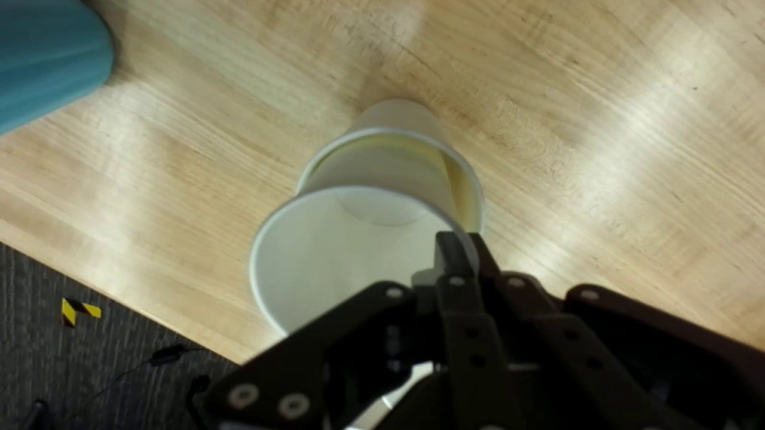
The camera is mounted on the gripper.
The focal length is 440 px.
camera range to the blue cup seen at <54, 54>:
19.8cm.
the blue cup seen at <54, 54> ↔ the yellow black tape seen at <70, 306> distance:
184.0cm.
